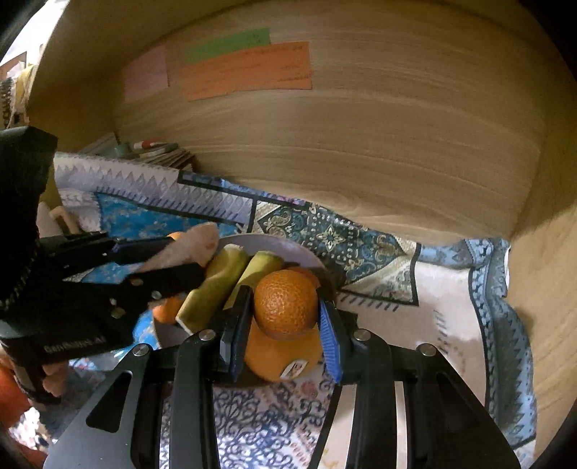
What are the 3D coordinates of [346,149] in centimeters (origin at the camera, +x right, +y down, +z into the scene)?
(7.7, -10.9, 24.8)

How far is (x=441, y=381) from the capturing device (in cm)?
4.8

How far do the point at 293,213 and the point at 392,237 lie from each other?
0.14m

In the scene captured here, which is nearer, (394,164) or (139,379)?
(139,379)

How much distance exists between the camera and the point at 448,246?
0.24 m

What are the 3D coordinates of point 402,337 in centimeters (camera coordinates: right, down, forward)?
(12.1, 9.9, 18.5)

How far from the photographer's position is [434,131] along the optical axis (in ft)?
0.60

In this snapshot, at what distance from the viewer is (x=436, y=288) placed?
0.23 m

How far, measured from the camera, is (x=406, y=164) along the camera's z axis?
0.738ft

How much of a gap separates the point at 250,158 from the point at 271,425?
0.32 metres

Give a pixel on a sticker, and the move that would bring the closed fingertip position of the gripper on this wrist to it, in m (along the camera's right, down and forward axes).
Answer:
(294,368), offset (0.007, 0.049, 0.000)

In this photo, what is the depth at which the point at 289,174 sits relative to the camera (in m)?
0.30

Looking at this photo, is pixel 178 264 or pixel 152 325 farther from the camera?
pixel 152 325

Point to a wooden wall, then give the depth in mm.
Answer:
(360, 144), 236 mm

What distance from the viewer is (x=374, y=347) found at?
6.7cm

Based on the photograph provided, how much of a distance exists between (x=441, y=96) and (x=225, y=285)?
0.31 metres

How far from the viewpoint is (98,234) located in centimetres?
13.9

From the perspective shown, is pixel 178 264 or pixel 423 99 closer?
pixel 178 264

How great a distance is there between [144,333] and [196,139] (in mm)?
298
